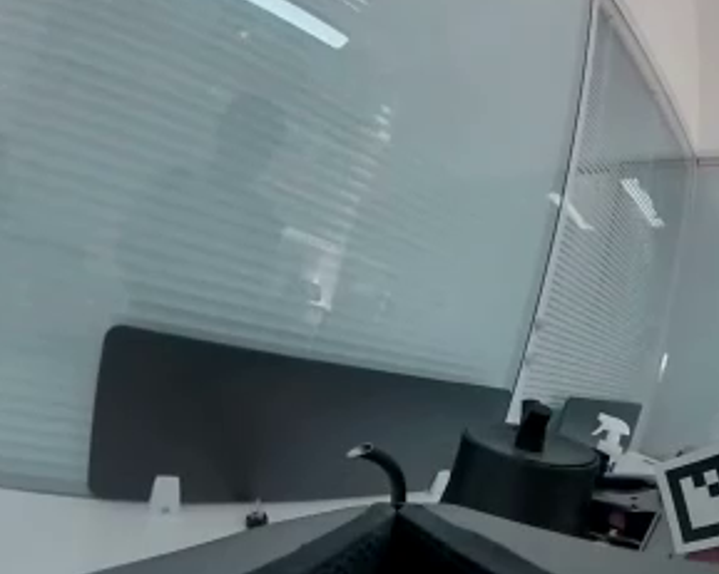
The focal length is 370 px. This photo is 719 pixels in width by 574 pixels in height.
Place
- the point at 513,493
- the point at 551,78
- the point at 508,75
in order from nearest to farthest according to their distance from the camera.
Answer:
1. the point at 513,493
2. the point at 508,75
3. the point at 551,78

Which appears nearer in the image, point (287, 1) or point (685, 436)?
point (287, 1)

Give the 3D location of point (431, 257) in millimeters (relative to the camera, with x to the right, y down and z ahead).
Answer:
(135, -57, 698)

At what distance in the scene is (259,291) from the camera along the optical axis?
542 millimetres

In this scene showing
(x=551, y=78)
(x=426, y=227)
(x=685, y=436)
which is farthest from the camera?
(x=685, y=436)

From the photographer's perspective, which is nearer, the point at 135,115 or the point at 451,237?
the point at 135,115

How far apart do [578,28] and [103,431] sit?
1.437 m

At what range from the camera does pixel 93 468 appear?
40.8 cm

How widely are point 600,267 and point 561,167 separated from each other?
0.379 metres

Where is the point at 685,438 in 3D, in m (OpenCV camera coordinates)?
(1.543, 0.700, 1.319)

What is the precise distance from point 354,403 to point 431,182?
0.420 meters

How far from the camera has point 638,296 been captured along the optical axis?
4.099ft

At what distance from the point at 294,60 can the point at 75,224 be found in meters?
0.378

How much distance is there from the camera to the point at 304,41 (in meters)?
0.529

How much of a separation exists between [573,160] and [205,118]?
2.938 feet

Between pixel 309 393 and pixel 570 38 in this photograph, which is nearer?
pixel 309 393

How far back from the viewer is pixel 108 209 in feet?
1.413

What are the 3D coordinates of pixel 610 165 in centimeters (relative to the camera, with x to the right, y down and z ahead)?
(79.8, -41.1, 104.1)

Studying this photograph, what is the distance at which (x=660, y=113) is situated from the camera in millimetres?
1284

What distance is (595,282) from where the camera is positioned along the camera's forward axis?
1.041 meters

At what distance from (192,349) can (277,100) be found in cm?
36.8

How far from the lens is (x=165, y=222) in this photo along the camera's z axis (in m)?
0.468

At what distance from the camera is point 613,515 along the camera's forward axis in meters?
0.226
